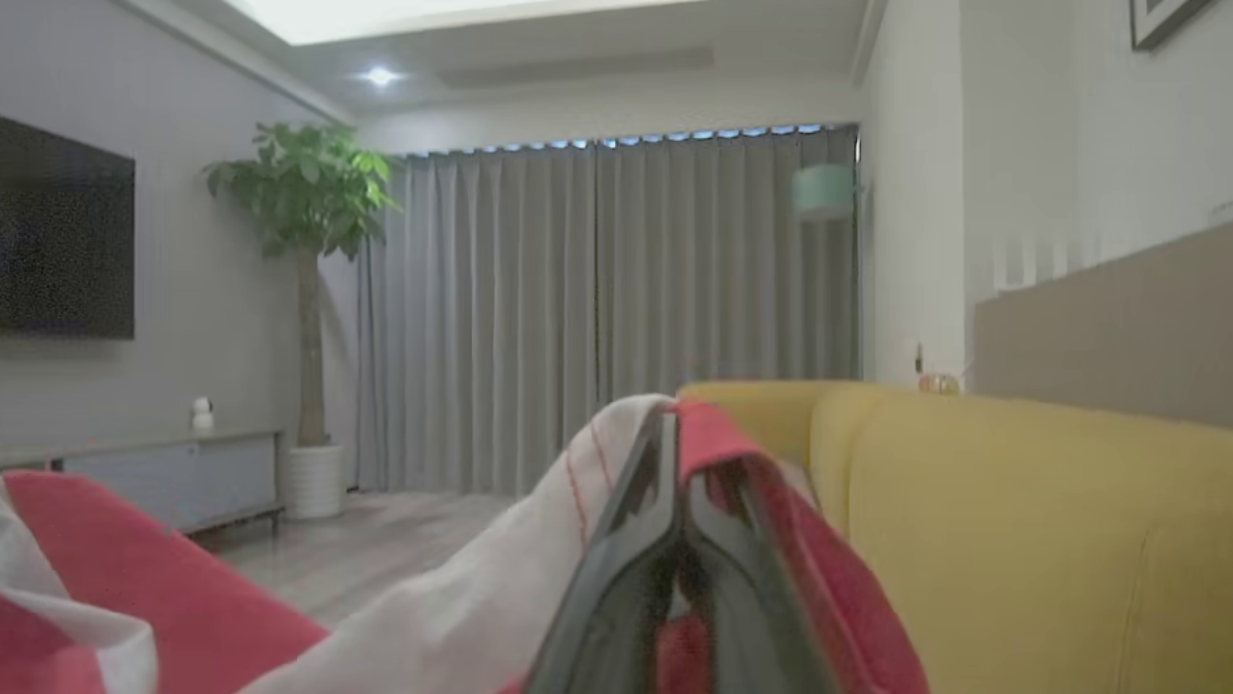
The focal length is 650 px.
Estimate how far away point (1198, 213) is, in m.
1.125
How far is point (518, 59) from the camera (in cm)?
357.1
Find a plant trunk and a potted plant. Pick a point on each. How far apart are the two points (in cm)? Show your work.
Plant trunk: pixel (310, 435), depth ≈ 336.6 cm
Potted plant: pixel (310, 192), depth ≈ 314.4 cm
Gap across the image ≈ 121.6 cm
Depth gap = 336.6 − 314.4 = 22.2 cm
Straight-line distance = √(gap across the image² + depth gap²) = √(121.6² + 22.2²) = 123.6 cm
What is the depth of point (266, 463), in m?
2.831
